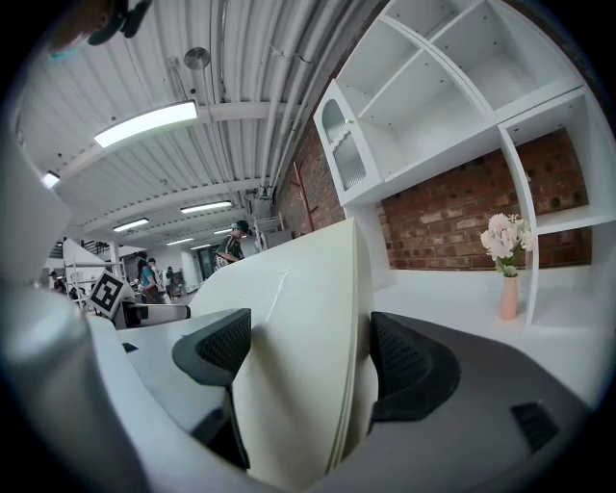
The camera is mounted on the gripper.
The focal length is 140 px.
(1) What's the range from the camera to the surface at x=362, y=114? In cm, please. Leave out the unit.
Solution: 48.3
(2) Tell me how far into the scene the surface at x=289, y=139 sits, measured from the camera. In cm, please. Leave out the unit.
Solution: 168.3
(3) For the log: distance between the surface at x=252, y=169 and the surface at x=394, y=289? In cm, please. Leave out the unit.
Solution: 325.5
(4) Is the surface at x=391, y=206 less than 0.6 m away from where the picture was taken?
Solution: No
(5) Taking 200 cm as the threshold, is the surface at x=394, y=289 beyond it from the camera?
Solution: No
